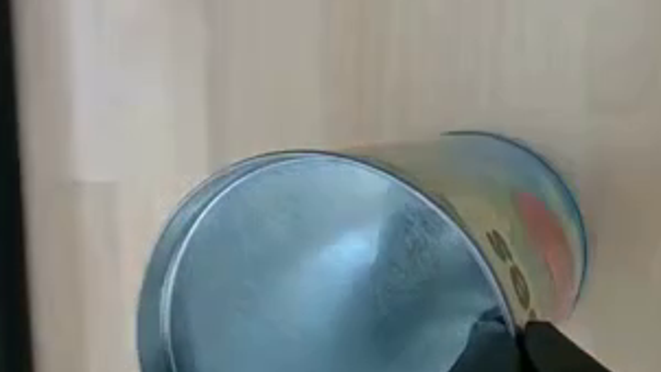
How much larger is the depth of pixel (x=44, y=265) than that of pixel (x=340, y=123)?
11.8 cm.
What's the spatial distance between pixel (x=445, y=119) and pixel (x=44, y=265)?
22.0 cm.
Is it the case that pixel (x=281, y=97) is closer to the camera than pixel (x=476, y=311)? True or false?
False.
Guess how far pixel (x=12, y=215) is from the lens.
34.9 cm.
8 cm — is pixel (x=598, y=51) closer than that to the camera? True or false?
False.
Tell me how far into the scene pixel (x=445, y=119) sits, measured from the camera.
21.4 cm.
